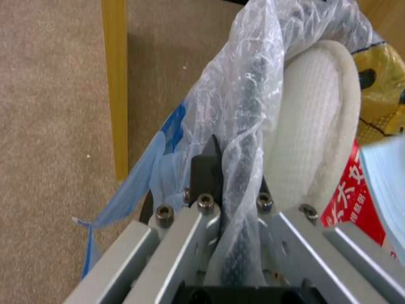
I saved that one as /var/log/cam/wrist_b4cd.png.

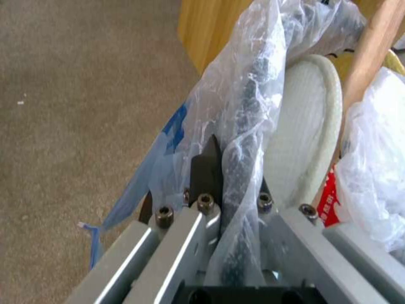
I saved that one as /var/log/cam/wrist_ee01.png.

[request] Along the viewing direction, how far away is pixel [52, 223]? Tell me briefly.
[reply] Pixel [52, 223] is at a depth of 373 mm.
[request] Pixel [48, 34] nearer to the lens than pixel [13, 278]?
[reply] No
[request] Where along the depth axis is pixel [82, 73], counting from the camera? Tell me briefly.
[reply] Pixel [82, 73] has a depth from the camera of 549 mm.
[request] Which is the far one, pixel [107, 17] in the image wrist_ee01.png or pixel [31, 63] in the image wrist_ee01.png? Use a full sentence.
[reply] Of pixel [107, 17] in the image wrist_ee01.png and pixel [31, 63] in the image wrist_ee01.png, the one sitting further away is pixel [107, 17] in the image wrist_ee01.png.
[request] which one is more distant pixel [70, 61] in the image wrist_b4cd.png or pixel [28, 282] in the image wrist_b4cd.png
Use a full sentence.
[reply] Looking at pixel [70, 61] in the image wrist_b4cd.png and pixel [28, 282] in the image wrist_b4cd.png, the one further back is pixel [70, 61] in the image wrist_b4cd.png.
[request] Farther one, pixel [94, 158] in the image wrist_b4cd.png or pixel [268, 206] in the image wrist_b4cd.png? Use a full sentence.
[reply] Of pixel [94, 158] in the image wrist_b4cd.png and pixel [268, 206] in the image wrist_b4cd.png, the camera is farther from pixel [94, 158] in the image wrist_b4cd.png.
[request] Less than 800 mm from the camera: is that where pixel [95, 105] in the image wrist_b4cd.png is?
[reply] Yes
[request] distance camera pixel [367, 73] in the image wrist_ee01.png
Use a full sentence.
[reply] From the lens, pixel [367, 73] in the image wrist_ee01.png is about 154 mm away.
